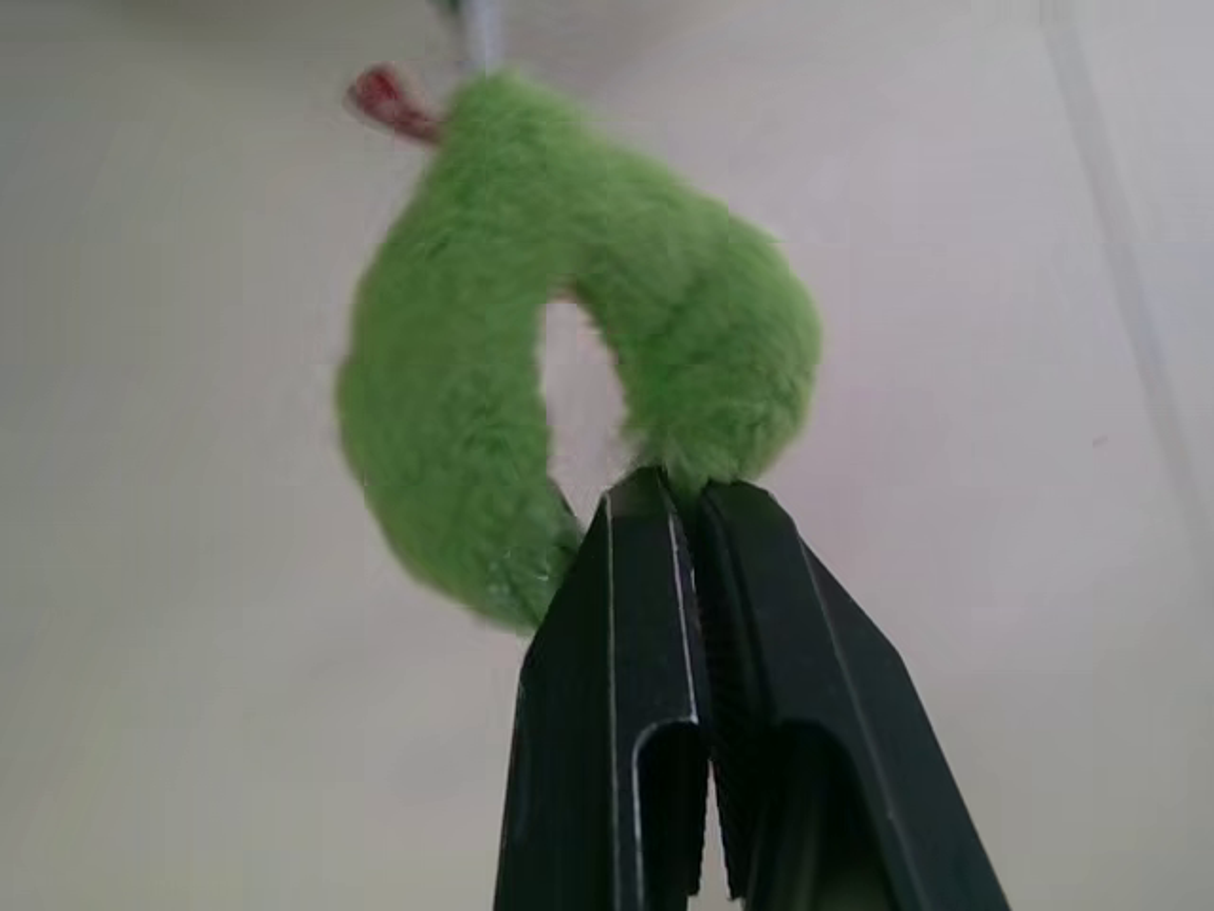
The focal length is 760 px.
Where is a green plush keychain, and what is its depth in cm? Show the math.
Location: (528, 209)
Edge pixels: (352, 343), (814, 366)
Size in the image = sqrt((814 - 352)^2 + (366 - 343)^2) = 463 px
Actual size ≈ 6.1 cm
Depth = focal length * actual size / size in the image = 760 * 6.1 / 463 = 10.0 cm
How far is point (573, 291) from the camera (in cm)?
10.0
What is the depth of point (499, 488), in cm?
9.3
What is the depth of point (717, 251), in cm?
9.5
